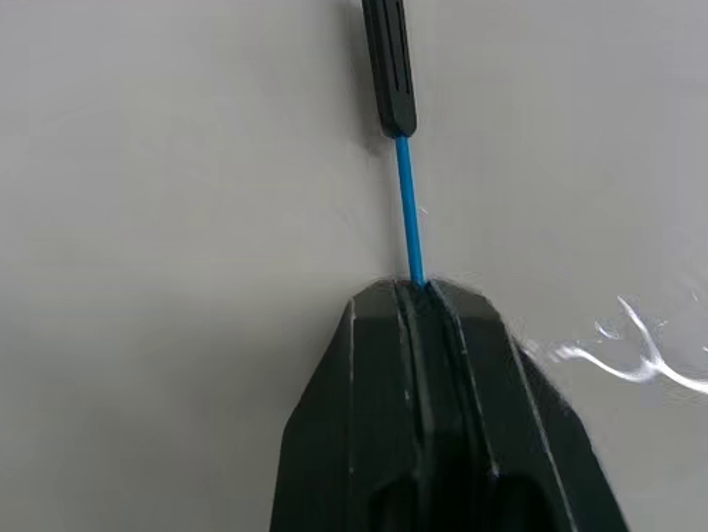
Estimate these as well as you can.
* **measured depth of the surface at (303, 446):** 2.4 inches
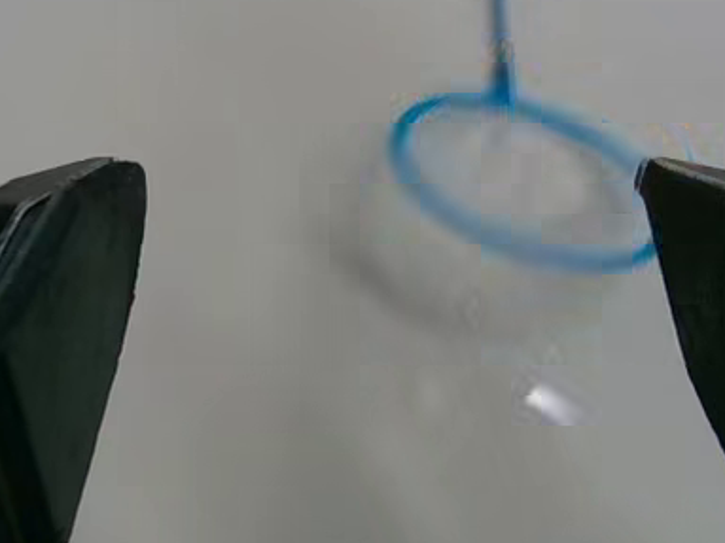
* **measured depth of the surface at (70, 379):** 2.8 inches
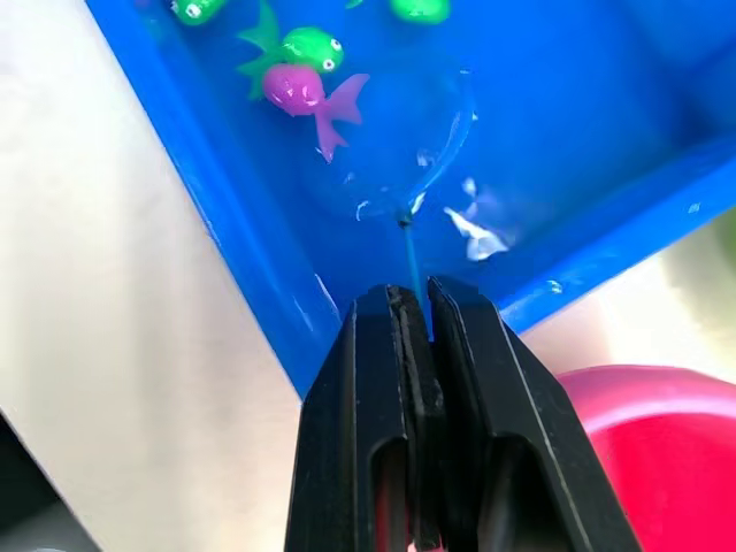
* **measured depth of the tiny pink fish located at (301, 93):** 5.8 inches
